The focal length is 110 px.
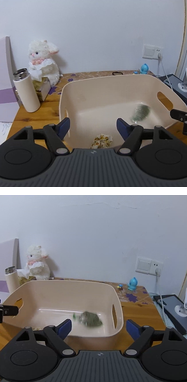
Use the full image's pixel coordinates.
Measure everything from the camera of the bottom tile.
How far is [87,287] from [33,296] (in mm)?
197

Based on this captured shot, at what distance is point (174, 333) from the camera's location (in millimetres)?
65

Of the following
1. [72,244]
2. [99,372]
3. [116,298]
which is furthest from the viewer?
[72,244]

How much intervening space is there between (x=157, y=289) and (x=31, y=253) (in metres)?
0.79

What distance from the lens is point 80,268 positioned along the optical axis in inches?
24.08

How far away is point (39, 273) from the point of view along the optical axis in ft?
1.70

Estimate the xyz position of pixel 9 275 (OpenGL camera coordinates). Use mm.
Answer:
(-351, 60, -343)

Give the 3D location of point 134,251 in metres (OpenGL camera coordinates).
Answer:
(0.221, 0.206, -0.534)

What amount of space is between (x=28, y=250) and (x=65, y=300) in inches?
15.41

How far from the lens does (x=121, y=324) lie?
17.3cm

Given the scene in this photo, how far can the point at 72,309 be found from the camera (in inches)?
14.23

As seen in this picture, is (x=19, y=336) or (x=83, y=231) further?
(x=83, y=231)

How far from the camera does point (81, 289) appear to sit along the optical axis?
1.091 ft

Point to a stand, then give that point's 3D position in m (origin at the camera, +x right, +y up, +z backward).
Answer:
(178, 311), at (0.458, -0.119, -0.432)

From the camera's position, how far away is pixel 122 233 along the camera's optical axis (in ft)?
1.63

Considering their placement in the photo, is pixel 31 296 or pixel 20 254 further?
pixel 20 254

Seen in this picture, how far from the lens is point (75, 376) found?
0.04 meters

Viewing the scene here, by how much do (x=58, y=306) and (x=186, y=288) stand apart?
607 millimetres

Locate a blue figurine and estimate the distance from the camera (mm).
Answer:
(132,284), 529 mm
